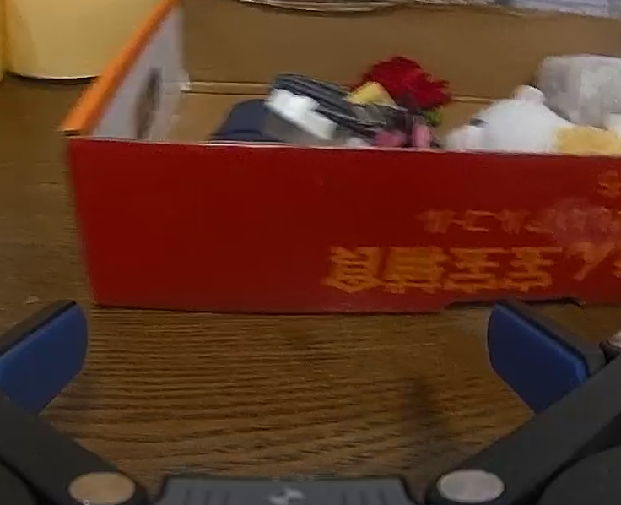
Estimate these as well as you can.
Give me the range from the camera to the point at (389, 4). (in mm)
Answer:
377 millimetres.
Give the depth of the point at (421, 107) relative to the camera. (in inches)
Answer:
14.0 inches.
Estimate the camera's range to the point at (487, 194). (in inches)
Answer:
7.9 inches.
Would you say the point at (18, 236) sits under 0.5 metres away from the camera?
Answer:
Yes.
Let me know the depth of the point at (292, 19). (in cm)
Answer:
38.0 centimetres.
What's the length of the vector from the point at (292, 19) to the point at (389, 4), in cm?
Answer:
6.3 centimetres.
